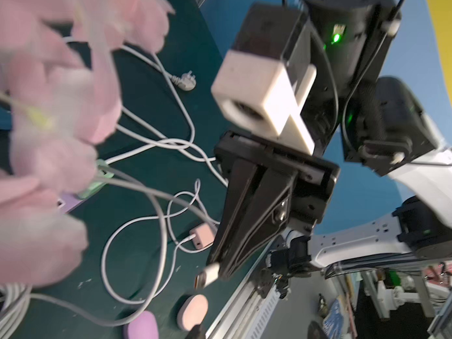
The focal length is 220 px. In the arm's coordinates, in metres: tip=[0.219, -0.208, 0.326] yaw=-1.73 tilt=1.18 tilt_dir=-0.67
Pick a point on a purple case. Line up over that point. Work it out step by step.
Purple case: pixel (140, 334)
Spot straight below the gripper: (68, 322)
Offset right in the image ≈ 0.088 m
Offset up in the image ≈ -0.014 m
Image right, in the arm's axes = (cos(yaw), sin(yaw)) = (cos(-1.73), sin(-1.73)) = (-0.159, -0.987)
Image up, in the arm's axes = (-sin(yaw), cos(yaw)) = (0.987, -0.159)
Move = offset right * image right + offset up * image up = 0.088 * (-0.159, -0.987) + (-0.014) * (0.987, -0.159) = (-0.028, -0.085) m
Goal = tip + move = (0.219, -0.208) + (-0.028, -0.085) = (0.191, -0.293) m
Length of the move = sqrt((-0.028)^2 + (-0.085)^2) = 0.089 m
Lined up before the move (within 0.02 m)? 0.089 >= 0.02, so no
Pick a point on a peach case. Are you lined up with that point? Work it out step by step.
Peach case: pixel (192, 311)
Spot straight below the gripper: (68, 322)
Offset right in the image ≈ 0.170 m
Offset up in the image ≈ 0.015 m
Image right, in the arm's axes = (cos(yaw), sin(yaw)) = (cos(-1.73), sin(-1.73)) = (-0.159, -0.987)
Image up, in the arm's axes = (-sin(yaw), cos(yaw)) = (0.987, -0.159)
Move = offset right * image right + offset up * image up = 0.170 * (-0.159, -0.987) + 0.015 * (0.987, -0.159) = (-0.012, -0.170) m
Goal = tip + move = (0.219, -0.208) + (-0.012, -0.170) = (0.207, -0.378) m
Length of the move = sqrt((-0.012)^2 + (-0.170)^2) = 0.170 m
Lined up (within 0.02 m)? 0.170 >= 0.02, so no
